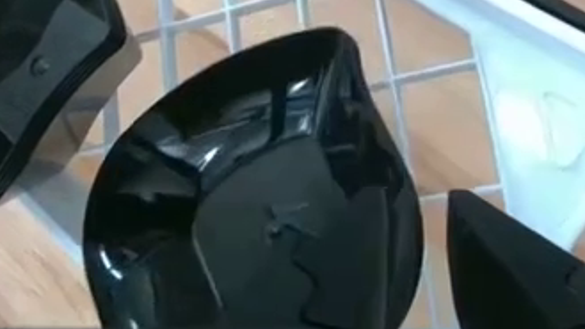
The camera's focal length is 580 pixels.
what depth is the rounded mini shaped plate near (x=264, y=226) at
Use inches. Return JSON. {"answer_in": 5.6}
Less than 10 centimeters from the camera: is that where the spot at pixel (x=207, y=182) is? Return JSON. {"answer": false}
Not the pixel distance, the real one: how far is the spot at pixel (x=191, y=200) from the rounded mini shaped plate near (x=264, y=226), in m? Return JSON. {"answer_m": 0.021}
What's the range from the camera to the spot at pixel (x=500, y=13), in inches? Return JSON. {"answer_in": 5.9}
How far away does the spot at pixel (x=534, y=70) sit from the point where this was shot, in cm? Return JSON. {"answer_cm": 14.9}
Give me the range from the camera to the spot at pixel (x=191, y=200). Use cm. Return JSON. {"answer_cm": 15.1}
